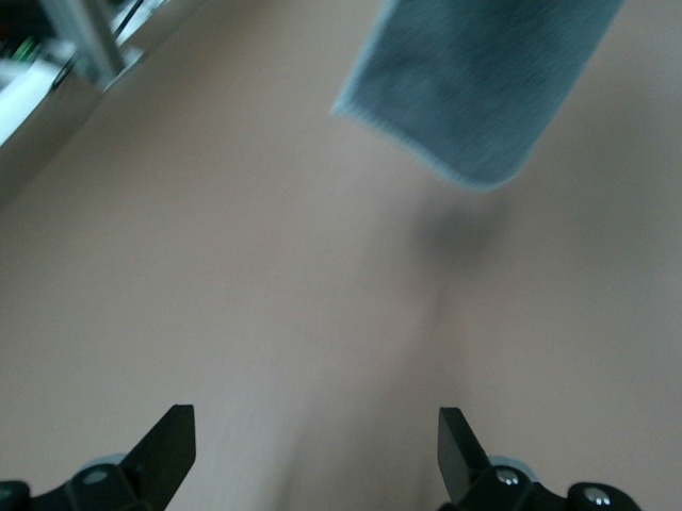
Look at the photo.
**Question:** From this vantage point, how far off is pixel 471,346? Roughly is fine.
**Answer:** It's roughly 37 centimeters from the lens.

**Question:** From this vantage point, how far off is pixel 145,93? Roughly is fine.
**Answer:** It's roughly 48 centimeters from the lens.

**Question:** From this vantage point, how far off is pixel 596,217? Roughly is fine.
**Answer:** It's roughly 46 centimeters from the lens.

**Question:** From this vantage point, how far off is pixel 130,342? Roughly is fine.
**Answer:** It's roughly 34 centimeters from the lens.

